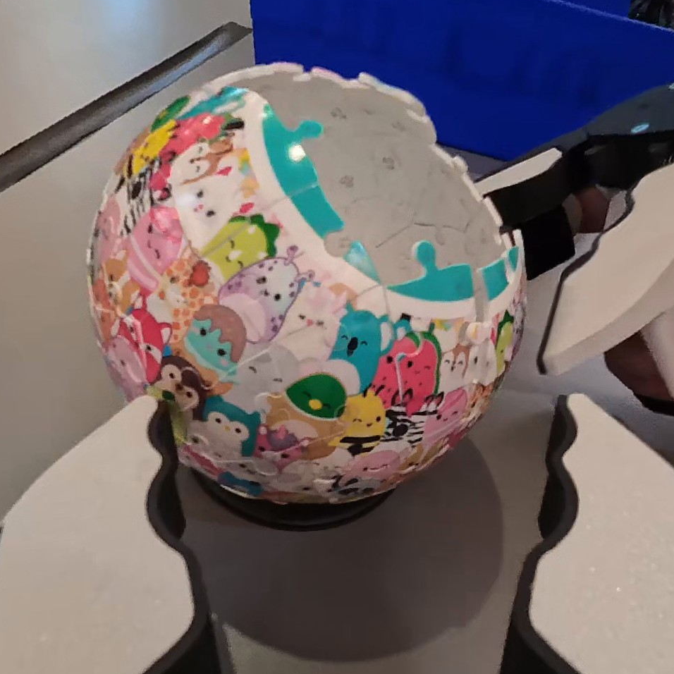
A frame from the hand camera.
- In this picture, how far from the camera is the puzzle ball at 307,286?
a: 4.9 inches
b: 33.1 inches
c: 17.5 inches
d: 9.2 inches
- a
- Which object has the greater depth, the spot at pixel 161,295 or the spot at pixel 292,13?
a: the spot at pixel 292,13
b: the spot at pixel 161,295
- a
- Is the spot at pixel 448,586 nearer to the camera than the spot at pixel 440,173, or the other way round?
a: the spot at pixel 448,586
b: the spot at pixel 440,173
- b
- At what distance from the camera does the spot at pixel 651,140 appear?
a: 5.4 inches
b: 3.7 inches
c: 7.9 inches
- c
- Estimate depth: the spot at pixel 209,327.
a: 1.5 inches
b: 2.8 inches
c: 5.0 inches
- c
